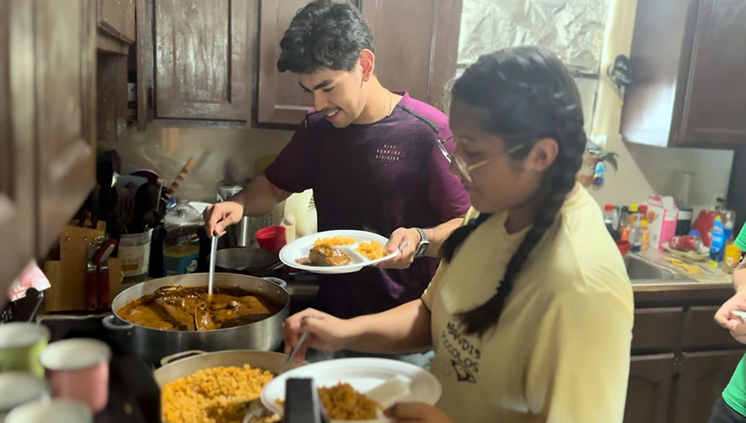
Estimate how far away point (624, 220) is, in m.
2.65
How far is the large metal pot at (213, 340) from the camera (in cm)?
120.9
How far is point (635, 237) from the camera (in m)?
2.62
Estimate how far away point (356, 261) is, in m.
1.57
